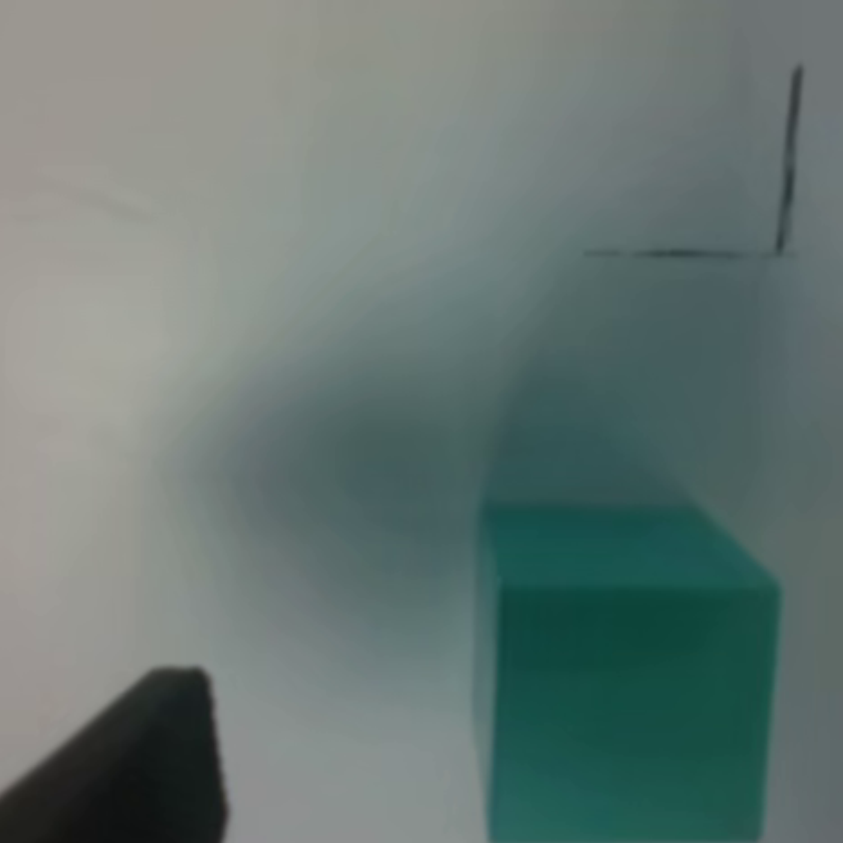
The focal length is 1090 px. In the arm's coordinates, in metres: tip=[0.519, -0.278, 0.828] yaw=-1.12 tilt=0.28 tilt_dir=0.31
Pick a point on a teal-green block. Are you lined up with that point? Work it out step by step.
Teal-green block: pixel (627, 622)
Spot straight below the gripper: (505, 635)
Gap right in the image: about 0.017 m
Gap up in the image: about 0.002 m
Image right, in the arm's axes = (cos(yaw), sin(yaw)) = (cos(-1.12), sin(-1.12)) = (0.436, -0.900)
Image up, in the arm's axes = (-sin(yaw), cos(yaw)) = (0.900, 0.436)
Move = gap right * image right + gap up * image up = 0.017 * (0.436, -0.900) + 0.002 * (0.900, 0.436) = (0.009, -0.014) m
New position = tip + move = (0.519, -0.278) + (0.009, -0.014) = (0.528, -0.292) m
Distance to move = sqrt(0.009^2 + (-0.014)^2) = 0.017 m
Lined up (within 0.02 m)? 0.017 < 0.02, so yes
